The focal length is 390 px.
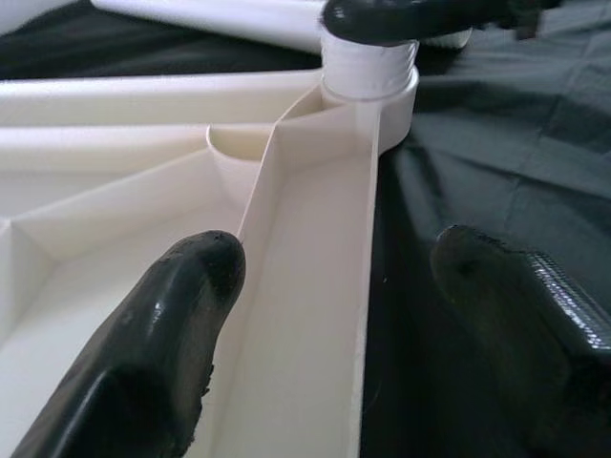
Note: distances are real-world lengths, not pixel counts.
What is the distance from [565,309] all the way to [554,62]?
0.295 metres

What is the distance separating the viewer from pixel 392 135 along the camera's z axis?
22.4cm

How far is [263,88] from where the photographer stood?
23.0 centimetres

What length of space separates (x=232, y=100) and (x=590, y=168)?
0.666 ft

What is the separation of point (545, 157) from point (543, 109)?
0.051 m

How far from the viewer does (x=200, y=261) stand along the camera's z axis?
0.261 ft

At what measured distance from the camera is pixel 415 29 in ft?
0.526

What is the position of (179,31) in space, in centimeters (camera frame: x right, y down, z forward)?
(-12.2, -17.9, 35.7)

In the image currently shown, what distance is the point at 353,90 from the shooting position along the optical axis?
0.201 m

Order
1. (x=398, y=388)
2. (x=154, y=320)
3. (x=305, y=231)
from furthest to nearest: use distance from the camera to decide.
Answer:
(x=305, y=231), (x=398, y=388), (x=154, y=320)

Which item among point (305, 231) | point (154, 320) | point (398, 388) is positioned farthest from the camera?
point (305, 231)

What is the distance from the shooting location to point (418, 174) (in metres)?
0.223

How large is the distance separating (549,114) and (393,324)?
0.183m

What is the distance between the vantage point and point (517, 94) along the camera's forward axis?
26.5 centimetres

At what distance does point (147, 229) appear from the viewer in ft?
0.694

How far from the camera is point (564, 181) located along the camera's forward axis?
20.5cm

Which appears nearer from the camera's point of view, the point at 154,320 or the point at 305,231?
the point at 154,320

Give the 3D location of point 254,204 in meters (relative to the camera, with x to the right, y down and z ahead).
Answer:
(-0.026, -0.010, 0.175)

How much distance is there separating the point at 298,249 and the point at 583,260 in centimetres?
12.6

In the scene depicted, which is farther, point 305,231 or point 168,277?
point 305,231

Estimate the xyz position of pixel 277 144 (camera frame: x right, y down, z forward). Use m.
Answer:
(-0.018, -0.043, 0.206)

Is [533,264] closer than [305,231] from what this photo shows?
Yes

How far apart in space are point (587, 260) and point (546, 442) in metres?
0.139
